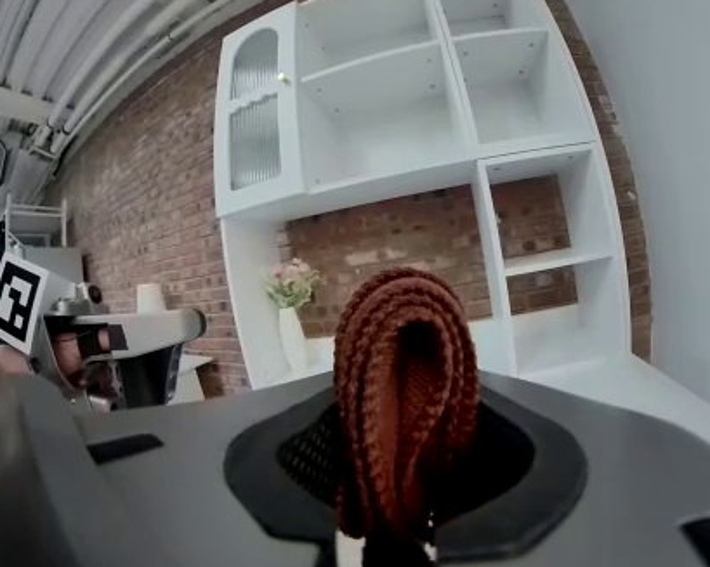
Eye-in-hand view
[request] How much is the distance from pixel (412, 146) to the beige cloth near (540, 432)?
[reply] I can't tell, because I don't see any beige cloth.
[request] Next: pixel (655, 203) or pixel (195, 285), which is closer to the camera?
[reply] pixel (655, 203)
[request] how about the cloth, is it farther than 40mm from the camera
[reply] yes
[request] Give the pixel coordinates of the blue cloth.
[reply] I can't spot any blue cloth.
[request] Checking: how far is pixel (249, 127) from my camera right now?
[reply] around 668mm
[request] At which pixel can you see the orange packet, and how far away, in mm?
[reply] I don't see an orange packet.
